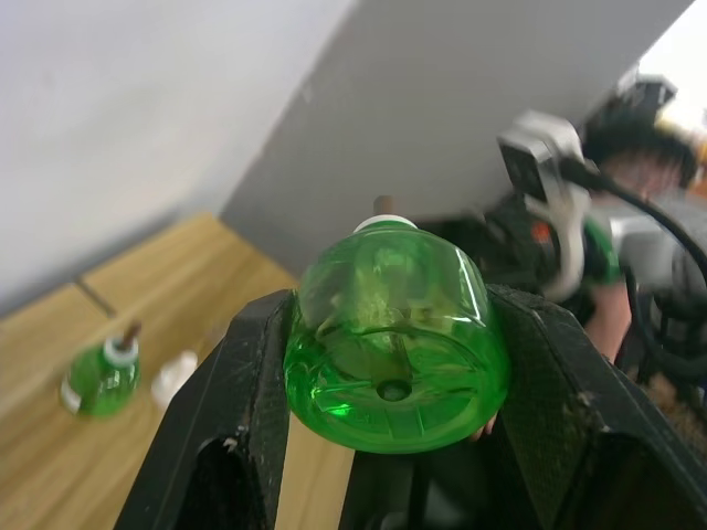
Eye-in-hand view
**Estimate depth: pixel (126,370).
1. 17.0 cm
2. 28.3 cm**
2.

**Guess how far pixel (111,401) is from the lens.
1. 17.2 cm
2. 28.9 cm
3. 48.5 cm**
2.

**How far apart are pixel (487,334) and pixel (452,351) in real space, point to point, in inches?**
0.3 in.

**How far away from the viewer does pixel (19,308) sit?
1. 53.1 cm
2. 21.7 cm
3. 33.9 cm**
3.

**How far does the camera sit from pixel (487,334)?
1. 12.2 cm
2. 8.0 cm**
2.

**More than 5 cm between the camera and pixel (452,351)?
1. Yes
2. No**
1.

